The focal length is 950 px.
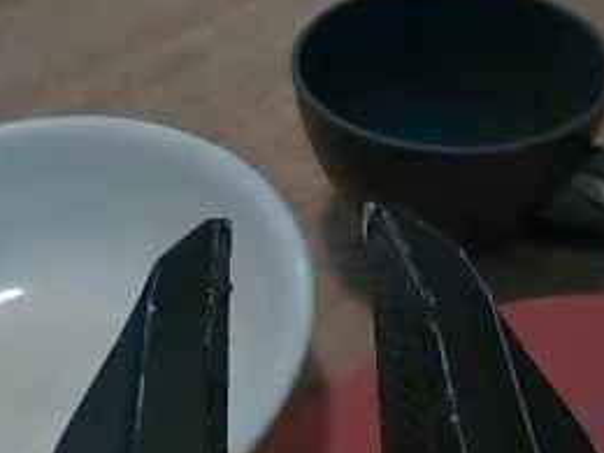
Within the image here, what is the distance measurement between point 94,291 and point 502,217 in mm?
126

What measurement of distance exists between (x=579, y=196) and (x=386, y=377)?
0.227m

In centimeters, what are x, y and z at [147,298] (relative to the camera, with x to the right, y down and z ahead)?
(-1.4, 0.6, 8.7)

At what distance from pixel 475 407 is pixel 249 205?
7.92 inches

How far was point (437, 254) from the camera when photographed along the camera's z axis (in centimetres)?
9.5

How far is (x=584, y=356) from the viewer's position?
0.269 m

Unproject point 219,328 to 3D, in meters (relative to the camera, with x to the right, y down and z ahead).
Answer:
(-0.007, 0.009, 0.084)

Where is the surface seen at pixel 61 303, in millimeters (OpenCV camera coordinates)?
(-74, 23, 290)

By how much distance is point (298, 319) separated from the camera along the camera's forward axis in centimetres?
24.2

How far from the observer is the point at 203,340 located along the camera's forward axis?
0.268ft

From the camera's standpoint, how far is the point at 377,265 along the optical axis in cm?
10.3

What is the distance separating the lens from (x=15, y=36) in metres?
0.439

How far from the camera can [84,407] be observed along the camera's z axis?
0.254 ft

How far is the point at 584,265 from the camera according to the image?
314mm

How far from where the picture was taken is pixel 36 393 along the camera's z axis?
10.67 inches
